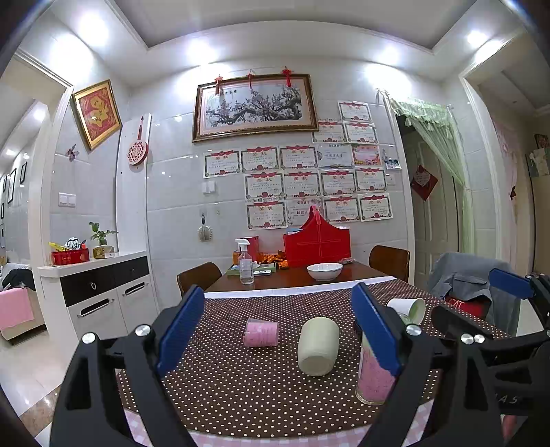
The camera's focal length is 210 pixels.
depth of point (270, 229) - 149 cm
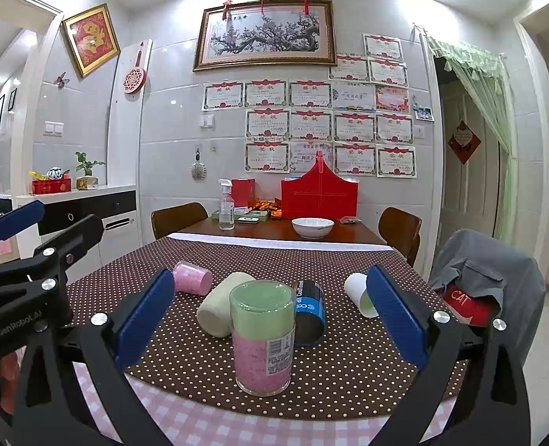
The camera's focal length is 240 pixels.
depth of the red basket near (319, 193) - 125 cm
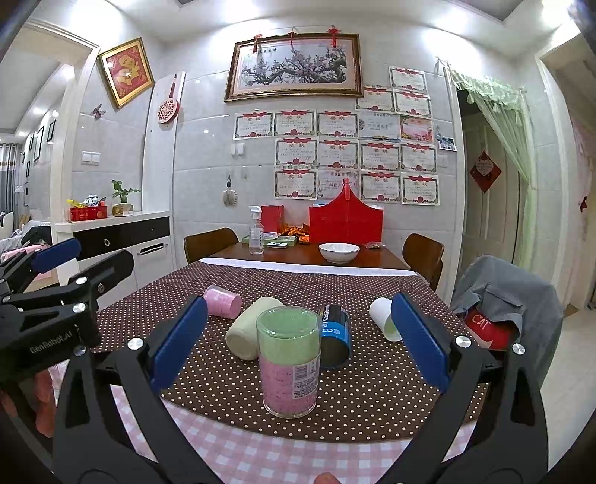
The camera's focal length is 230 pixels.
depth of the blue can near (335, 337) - 30 cm
